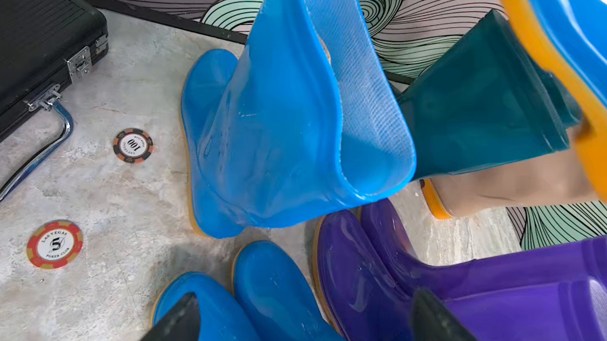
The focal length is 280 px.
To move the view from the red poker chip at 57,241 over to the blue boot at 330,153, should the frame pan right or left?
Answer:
Right.
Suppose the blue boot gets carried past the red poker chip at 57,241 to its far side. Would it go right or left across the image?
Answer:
Left.
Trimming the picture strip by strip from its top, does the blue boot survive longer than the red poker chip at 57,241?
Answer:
No.
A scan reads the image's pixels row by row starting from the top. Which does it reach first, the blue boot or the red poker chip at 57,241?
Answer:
The blue boot.
